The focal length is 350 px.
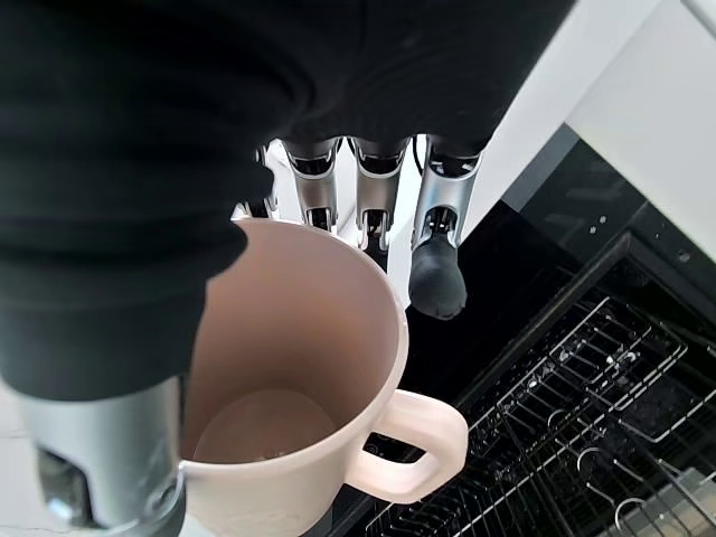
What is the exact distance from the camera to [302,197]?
0.471 feet

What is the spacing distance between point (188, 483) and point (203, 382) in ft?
0.240

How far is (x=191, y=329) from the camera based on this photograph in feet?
0.202

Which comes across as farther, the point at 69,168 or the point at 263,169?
the point at 263,169

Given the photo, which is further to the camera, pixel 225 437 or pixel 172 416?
pixel 225 437

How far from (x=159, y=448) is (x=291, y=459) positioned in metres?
0.026

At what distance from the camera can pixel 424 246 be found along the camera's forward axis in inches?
4.99

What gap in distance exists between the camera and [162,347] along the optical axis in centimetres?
5.7

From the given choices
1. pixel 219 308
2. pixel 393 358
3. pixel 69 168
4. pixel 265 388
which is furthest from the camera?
pixel 265 388

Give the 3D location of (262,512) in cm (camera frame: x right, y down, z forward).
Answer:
(-2.1, 6.1, 9.5)

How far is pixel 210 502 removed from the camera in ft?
0.283

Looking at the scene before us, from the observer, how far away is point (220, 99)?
4.8cm

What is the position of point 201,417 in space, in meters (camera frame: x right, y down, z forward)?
(-0.059, 0.056, 0.151)

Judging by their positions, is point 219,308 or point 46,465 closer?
point 46,465

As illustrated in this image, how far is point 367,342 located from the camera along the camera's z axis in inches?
4.98

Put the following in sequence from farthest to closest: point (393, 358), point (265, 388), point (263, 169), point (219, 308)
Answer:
point (265, 388), point (219, 308), point (393, 358), point (263, 169)

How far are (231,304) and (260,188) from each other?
0.280 ft

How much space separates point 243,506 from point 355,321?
6.6cm

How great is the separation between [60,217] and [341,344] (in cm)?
10.7

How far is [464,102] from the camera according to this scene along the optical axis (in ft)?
0.212

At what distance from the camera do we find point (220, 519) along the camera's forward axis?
9.6 centimetres

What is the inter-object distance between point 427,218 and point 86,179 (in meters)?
0.105

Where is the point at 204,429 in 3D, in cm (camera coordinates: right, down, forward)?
(-5.8, 6.1, 15.1)
